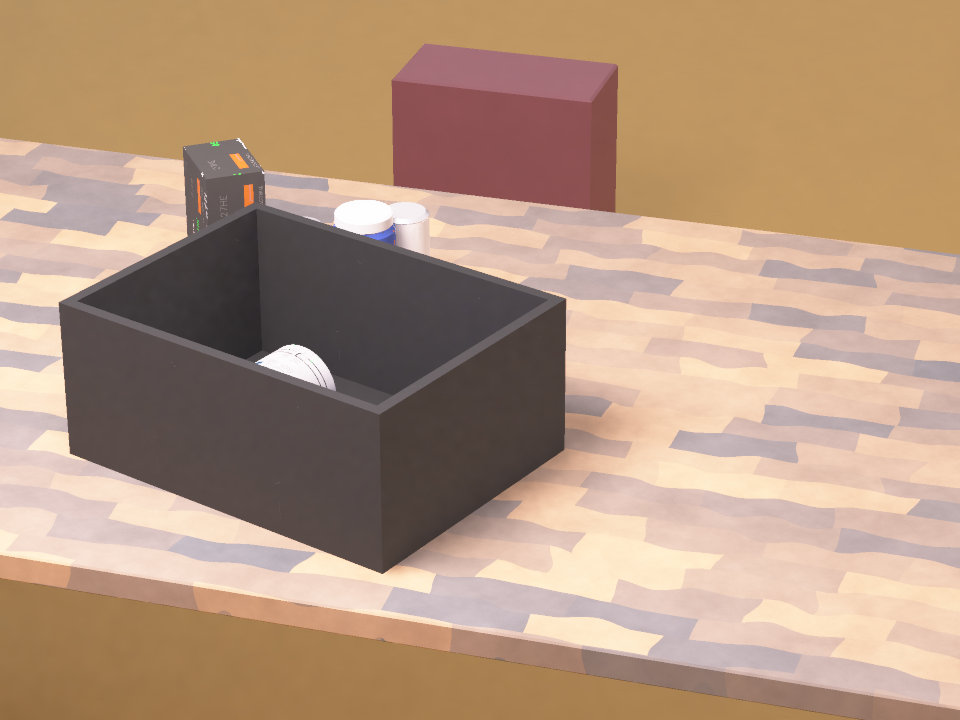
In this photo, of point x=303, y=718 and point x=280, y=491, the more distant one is point x=303, y=718.
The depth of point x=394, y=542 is 2.78 metres.
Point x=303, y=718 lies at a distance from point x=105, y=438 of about 1.22 metres.
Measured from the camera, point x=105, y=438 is 2.95 metres away.
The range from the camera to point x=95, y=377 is 2.92 metres.
